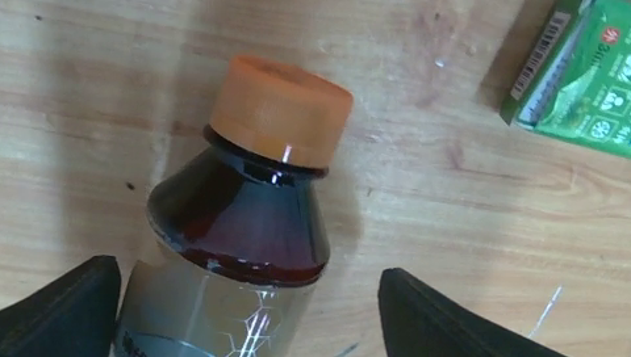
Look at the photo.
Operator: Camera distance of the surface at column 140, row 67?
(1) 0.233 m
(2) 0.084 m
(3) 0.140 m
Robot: 3
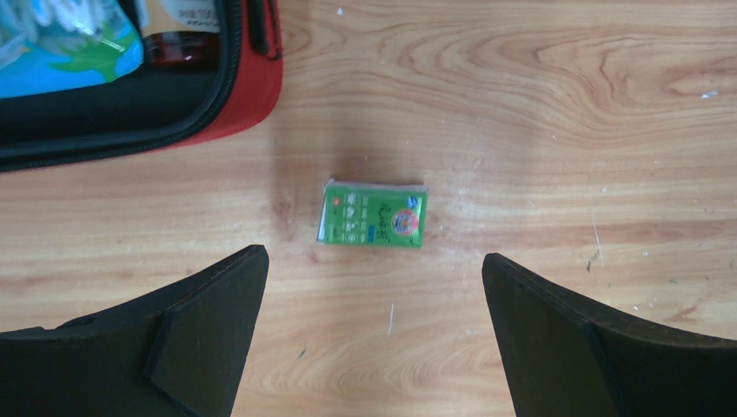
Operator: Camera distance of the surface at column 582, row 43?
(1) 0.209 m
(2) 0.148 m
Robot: 1
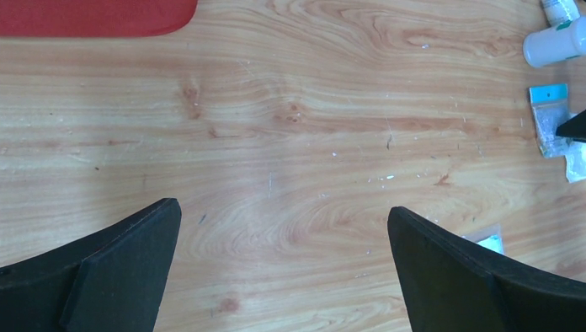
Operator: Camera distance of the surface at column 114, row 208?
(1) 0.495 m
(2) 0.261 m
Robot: 2
